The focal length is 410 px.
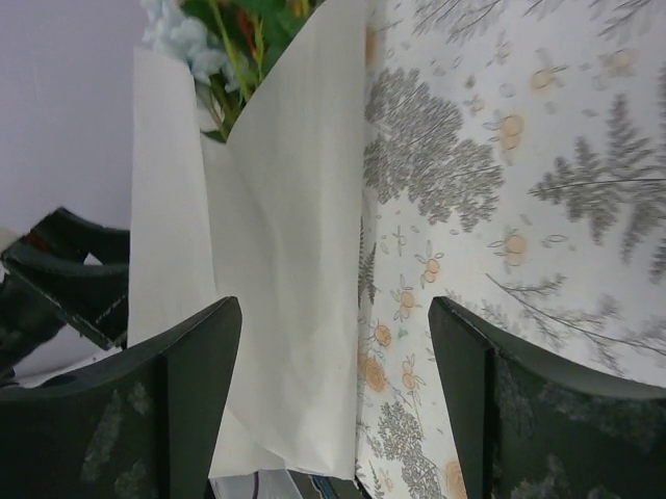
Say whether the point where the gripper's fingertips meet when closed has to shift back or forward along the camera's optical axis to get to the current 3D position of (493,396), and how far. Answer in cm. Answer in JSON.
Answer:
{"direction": "back", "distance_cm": 6.0}

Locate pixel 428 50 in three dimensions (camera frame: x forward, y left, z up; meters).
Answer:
(0.242, -0.054, 0.122)

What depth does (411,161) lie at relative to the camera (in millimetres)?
265

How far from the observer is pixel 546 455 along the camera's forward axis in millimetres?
67

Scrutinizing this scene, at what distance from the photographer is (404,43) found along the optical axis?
25.7 centimetres

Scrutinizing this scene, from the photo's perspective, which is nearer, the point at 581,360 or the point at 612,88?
the point at 612,88

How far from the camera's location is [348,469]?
1.225 ft

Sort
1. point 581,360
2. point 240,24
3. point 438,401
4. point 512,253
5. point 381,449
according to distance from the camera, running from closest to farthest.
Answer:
point 581,360 → point 512,253 → point 438,401 → point 381,449 → point 240,24

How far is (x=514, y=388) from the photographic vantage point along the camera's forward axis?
0.079m

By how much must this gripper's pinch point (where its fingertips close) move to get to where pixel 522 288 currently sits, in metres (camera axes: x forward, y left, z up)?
(0.060, -0.097, 0.002)

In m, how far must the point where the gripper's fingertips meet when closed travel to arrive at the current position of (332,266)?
0.210

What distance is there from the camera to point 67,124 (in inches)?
24.47

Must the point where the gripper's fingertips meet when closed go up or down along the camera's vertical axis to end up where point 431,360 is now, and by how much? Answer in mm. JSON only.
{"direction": "down", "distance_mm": 52}

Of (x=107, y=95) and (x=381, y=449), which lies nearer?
(x=381, y=449)

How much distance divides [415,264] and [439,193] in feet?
0.169

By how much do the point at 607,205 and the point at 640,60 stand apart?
0.056 meters

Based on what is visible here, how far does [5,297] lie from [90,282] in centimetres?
7.3

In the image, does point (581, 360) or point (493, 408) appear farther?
point (581, 360)

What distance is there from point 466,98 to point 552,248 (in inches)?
3.69

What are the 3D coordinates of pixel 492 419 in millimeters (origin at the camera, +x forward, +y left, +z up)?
(90, -35, -37)

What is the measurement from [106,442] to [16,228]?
0.763 metres

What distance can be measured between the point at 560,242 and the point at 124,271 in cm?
29.8

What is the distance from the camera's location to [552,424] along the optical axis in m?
0.065

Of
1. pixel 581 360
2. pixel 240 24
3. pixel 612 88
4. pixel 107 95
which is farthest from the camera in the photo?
pixel 107 95

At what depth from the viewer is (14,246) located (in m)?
0.283

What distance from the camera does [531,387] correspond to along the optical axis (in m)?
0.072

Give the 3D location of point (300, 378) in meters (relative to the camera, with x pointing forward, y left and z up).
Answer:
(0.417, 0.038, -0.128)
